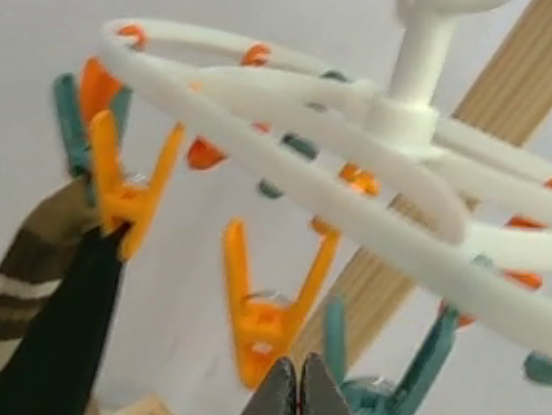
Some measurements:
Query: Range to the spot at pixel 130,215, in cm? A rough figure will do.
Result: about 29 centimetres
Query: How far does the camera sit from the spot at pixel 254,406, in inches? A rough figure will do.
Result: about 4 inches
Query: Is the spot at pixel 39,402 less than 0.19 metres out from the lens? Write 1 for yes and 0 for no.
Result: 0
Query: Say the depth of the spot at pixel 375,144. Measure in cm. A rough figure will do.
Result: about 24 centimetres
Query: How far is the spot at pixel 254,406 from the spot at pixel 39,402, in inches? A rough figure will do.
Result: about 10 inches
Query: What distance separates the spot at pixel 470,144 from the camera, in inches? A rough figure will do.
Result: about 12 inches
